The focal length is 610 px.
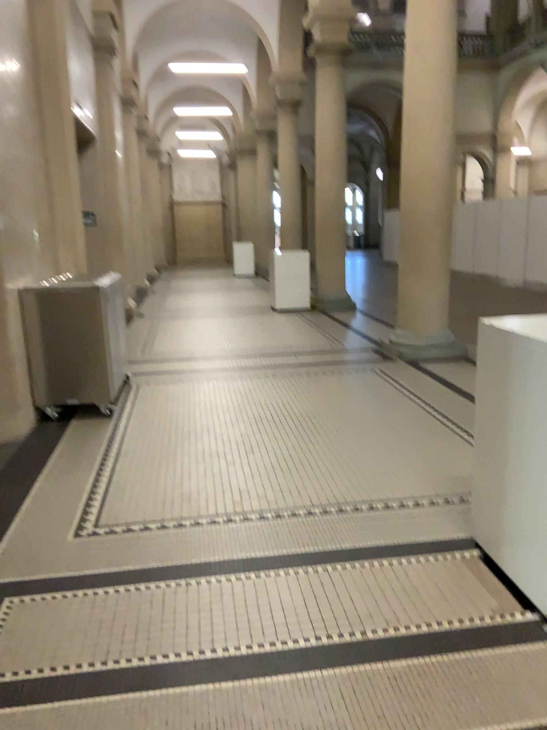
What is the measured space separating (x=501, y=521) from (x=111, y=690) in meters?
1.54

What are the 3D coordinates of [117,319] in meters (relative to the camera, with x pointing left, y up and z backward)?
(1.21, 0.33, -4.66)

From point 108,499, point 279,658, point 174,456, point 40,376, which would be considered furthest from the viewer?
point 40,376

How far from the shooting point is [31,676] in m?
1.95

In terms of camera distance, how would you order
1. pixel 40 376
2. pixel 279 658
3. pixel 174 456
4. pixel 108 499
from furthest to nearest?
pixel 40 376 > pixel 174 456 > pixel 108 499 > pixel 279 658

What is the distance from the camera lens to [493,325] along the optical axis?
7.74ft

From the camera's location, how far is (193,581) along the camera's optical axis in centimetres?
244

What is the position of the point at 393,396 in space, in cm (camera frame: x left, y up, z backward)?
(-96, -27, -492)

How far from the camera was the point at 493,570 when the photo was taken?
2469 mm

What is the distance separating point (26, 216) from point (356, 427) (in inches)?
111

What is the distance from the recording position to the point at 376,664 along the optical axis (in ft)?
6.44

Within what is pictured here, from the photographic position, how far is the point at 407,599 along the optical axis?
2295 mm

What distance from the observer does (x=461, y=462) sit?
3.59 m

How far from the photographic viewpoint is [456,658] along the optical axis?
198 centimetres

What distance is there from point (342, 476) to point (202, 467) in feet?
2.70

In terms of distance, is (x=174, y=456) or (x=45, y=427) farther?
(x=45, y=427)

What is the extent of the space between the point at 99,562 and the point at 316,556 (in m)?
0.93

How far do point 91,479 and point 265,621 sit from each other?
166 cm

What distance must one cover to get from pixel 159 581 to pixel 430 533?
121 centimetres

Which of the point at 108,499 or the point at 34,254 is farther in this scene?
the point at 34,254

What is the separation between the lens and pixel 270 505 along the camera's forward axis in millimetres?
3092

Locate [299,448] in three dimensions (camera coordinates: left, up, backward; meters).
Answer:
(-0.16, -0.54, -3.88)

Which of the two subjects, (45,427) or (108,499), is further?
(45,427)
